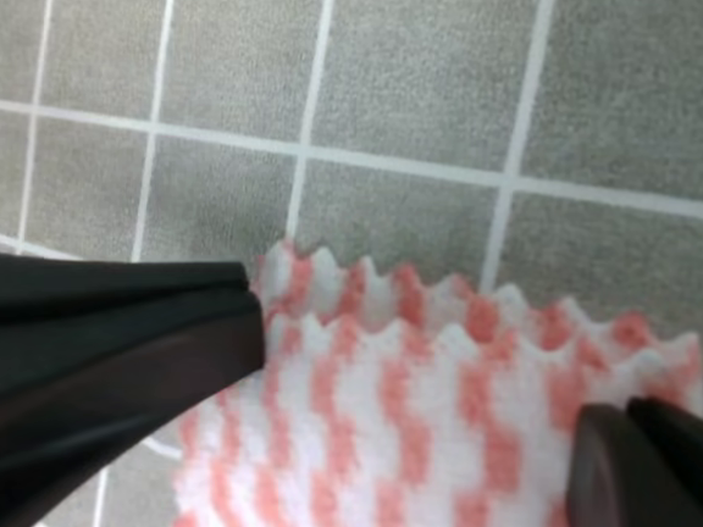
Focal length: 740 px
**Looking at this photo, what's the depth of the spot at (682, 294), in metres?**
0.122 metres.

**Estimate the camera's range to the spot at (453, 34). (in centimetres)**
14.4 centimetres.

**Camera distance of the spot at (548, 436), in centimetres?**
12.4 centimetres.

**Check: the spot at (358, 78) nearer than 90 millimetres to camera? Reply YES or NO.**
NO.

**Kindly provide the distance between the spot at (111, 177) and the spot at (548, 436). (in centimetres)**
13.2 centimetres.

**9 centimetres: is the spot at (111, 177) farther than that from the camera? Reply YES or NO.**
YES.

